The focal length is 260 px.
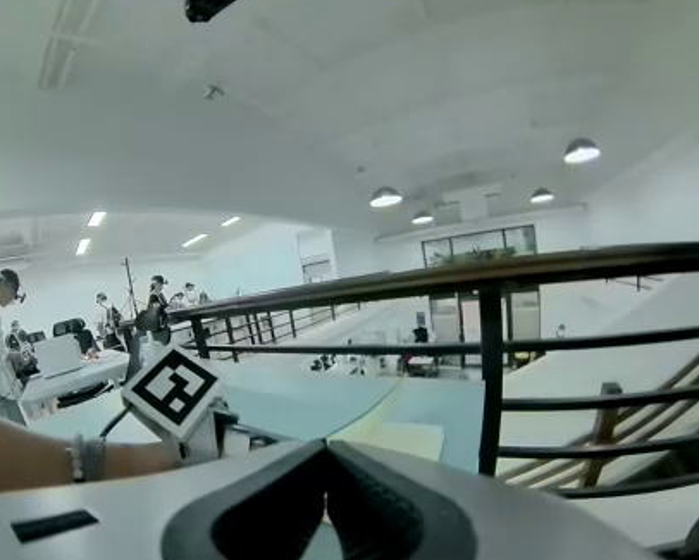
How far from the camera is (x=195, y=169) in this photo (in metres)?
3.013

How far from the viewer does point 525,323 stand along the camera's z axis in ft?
23.799

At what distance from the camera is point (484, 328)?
670 mm

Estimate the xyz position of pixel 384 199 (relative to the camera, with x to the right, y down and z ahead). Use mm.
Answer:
(597, -1363, 4339)

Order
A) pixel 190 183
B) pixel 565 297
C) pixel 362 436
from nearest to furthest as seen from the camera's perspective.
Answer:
1. pixel 362 436
2. pixel 190 183
3. pixel 565 297

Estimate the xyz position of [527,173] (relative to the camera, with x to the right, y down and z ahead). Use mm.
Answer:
(4248, -2626, 5522)

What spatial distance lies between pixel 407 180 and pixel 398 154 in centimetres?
126.6

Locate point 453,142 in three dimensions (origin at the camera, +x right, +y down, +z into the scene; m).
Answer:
(2.105, -2.799, 4.900)

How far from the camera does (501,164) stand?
225.27 inches

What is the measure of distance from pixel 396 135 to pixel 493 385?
5023 mm

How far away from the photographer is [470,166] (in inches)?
232.81

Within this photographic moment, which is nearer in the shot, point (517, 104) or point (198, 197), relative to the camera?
point (198, 197)

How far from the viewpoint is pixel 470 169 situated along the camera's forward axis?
6.069 m

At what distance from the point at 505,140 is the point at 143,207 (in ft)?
20.757

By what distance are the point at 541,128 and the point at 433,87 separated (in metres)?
2.552

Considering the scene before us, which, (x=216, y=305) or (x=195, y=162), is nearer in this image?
(x=216, y=305)

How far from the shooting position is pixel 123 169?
2247 millimetres

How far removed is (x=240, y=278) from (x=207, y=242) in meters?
1.581

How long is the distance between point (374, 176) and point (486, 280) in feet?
20.042

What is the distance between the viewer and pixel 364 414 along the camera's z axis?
1.618 feet

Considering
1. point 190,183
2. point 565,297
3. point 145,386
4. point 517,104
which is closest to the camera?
point 145,386

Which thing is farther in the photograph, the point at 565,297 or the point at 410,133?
the point at 565,297

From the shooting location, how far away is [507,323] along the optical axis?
752.3 centimetres
